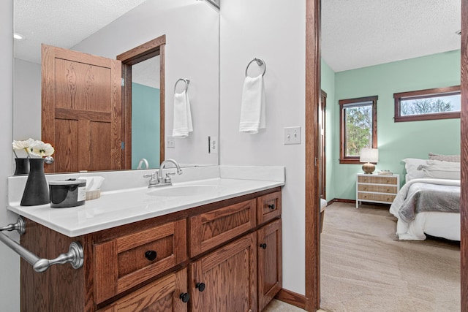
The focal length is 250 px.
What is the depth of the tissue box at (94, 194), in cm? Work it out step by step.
Opposite edges: (85, 195), (100, 193)
True span ≈ 6.7 cm
Span in the image = √((100 − 85)² + (195 − 193)²) = 15 px
Distance from the camera = focal length × true span ÷ span in the image = 250 × 6.7 ÷ 15 = 111.7 cm
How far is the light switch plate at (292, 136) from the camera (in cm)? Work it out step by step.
Opposite edges: (292, 126), (292, 144)
True span ≈ 11.8 cm
Span in the image = 144 − 126 = 18 px
Distance from the camera = focal length × true span ÷ span in the image = 250 × 11.8 ÷ 18 = 163.9 cm
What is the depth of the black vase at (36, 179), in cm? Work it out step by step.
Opposite edges: (34, 157), (34, 205)
True span ≈ 18.5 cm
Span in the image = 205 − 157 = 48 px
Distance from the camera = focal length × true span ÷ span in the image = 250 × 18.5 ÷ 48 = 96.4 cm
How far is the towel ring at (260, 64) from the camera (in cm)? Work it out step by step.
Opposite edges: (245, 67), (266, 67)
True span ≈ 14.7 cm
Span in the image = 266 − 245 = 21 px
Distance from the camera = focal length × true span ÷ span in the image = 250 × 14.7 ÷ 21 = 175.0 cm
